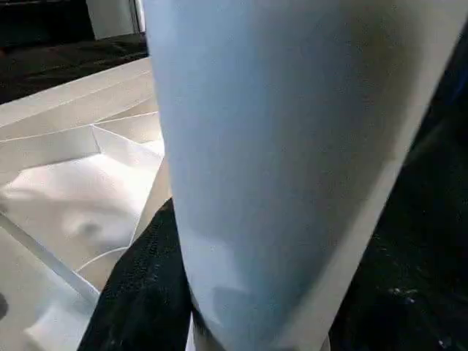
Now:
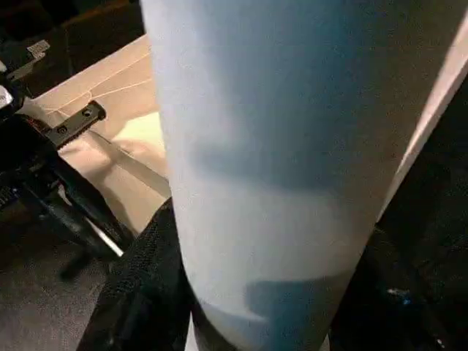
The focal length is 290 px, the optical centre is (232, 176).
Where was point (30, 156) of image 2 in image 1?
out of view
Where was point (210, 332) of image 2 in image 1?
on the gripper
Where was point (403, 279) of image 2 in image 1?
on the gripper
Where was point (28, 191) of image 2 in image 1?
out of view
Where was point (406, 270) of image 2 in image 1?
on the gripper
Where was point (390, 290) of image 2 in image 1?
on the gripper
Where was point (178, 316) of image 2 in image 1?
on the gripper
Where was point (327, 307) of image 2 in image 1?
on the gripper
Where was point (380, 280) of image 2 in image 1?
on the gripper
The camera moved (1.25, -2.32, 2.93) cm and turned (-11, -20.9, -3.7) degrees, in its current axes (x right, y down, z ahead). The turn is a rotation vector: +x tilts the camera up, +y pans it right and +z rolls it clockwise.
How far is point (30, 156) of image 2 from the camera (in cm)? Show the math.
In image 1: out of view, so can't triangulate
Estimated depth ≈ 17.0 cm
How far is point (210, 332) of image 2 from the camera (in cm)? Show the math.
In image 1: it moves with the camera, so can't triangulate
Estimated depth ≈ 7.5 cm
